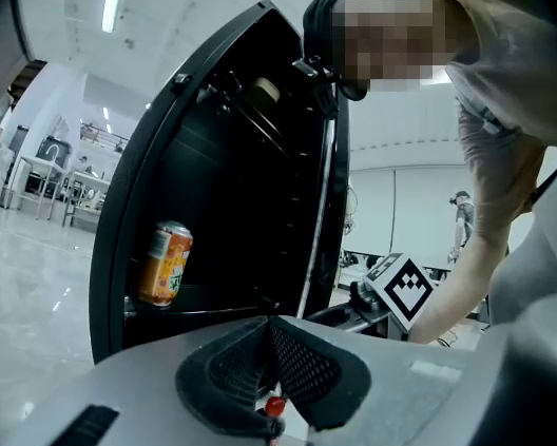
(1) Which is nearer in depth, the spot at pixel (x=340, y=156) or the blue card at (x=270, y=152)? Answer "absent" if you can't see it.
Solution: absent
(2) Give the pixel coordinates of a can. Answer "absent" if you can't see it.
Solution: (x=162, y=264)
